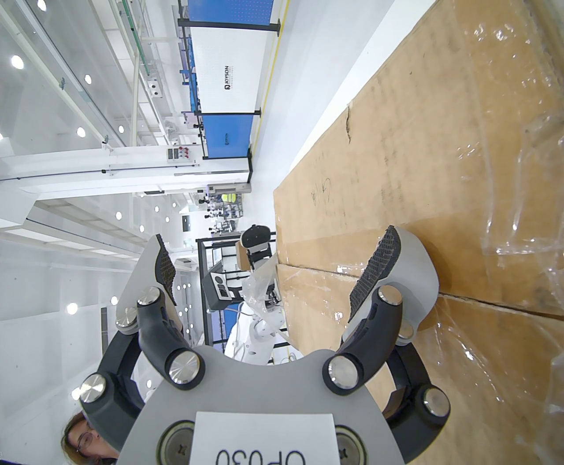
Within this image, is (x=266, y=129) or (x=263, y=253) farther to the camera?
(x=266, y=129)

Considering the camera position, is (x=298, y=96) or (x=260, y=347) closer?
(x=260, y=347)

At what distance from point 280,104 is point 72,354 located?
19.692 feet

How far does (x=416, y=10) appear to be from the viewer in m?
0.225

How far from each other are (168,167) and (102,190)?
1.122m

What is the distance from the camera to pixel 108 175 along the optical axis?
10.521 feet

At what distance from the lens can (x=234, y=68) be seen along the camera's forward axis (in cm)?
276.3

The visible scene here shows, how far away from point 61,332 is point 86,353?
827mm

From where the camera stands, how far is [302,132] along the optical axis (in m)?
2.087

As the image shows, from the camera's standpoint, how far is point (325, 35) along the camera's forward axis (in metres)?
1.476

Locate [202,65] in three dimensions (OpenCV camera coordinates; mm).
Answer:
(-918, -2078, 2664)

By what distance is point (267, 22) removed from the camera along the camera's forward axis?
2279mm

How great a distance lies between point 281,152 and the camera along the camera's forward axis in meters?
2.734

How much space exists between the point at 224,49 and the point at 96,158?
96.68 inches

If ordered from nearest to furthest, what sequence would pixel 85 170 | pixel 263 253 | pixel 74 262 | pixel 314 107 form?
1. pixel 263 253
2. pixel 314 107
3. pixel 85 170
4. pixel 74 262

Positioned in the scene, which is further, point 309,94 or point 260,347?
point 309,94

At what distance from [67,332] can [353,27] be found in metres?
6.338

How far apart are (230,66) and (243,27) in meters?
0.505

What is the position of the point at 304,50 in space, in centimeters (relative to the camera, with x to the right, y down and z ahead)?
(28.8, -157.2, 181.7)

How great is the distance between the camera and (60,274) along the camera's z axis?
3.995 meters

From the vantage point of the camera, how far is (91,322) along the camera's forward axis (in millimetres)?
4543

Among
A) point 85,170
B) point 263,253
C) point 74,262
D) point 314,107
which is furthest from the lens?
point 74,262

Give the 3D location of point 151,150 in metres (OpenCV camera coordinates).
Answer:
(-1.924, -1.185, 3.318)
